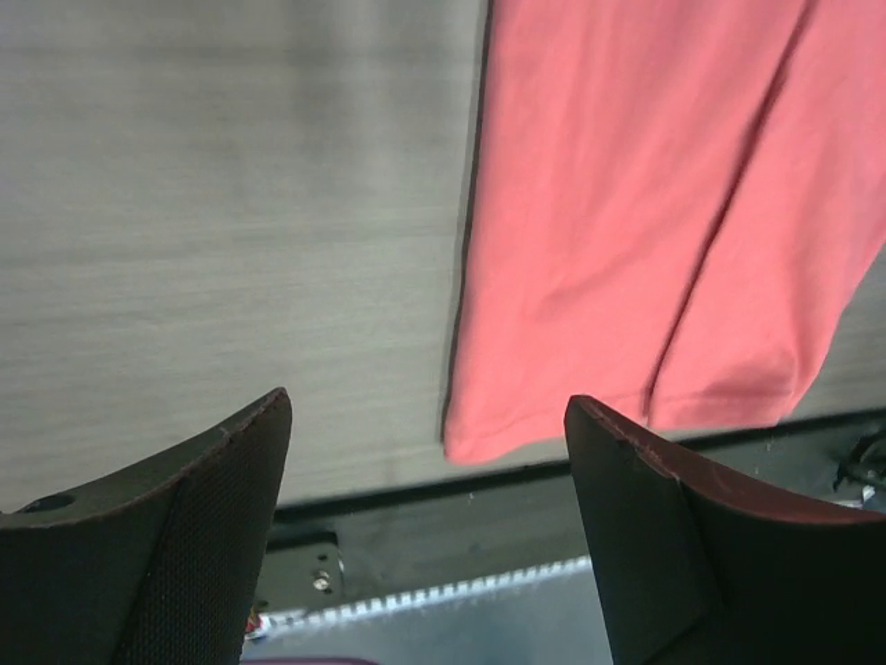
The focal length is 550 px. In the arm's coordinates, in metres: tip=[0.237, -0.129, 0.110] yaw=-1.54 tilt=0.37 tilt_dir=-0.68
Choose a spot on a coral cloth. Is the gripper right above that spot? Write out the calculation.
Coral cloth: at (679, 234)
Spot straight below the gripper: (378, 255)
Offset right in the picture ≈ 0.143 m
Offset up in the picture ≈ -0.005 m (measured in the arm's xy plane; from this camera angle, the point appears above the landing spot)
Picture right, in the arm's axes = (cos(yaw), sin(yaw)) = (cos(-1.54), sin(-1.54)) = (0.031, -1.000)
Picture up, in the arm's axes = (-sin(yaw), cos(yaw)) = (1.000, 0.031)
Move = offset right × picture right + offset up × picture up = 0.143 × (0.031, -1.000) + (-0.005) × (1.000, 0.031) = (-0.001, -0.143) m
New position = tip + move = (0.237, -0.129) + (-0.001, -0.143) = (0.236, -0.272) m
Distance to move = √((-0.001)² + (-0.143)²) = 0.143 m
Lined up (within 0.02 m)? 0.143 ≥ 0.02, so no
